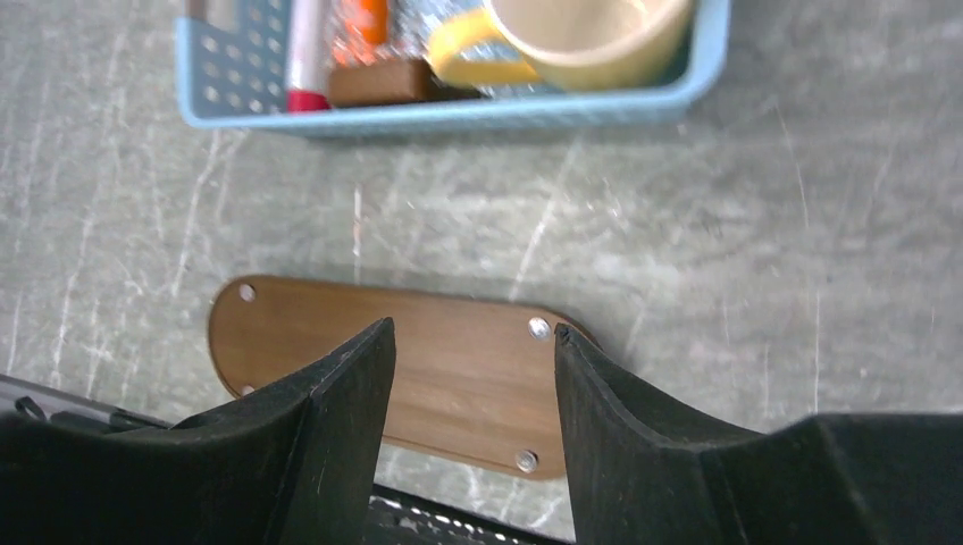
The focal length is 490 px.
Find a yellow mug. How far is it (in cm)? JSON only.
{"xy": [586, 56], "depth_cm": 17.8}
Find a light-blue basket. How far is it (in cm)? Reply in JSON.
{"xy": [232, 93], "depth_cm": 31.2}
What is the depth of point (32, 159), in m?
0.498
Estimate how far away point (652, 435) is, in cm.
6.6
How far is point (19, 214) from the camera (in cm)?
51.5
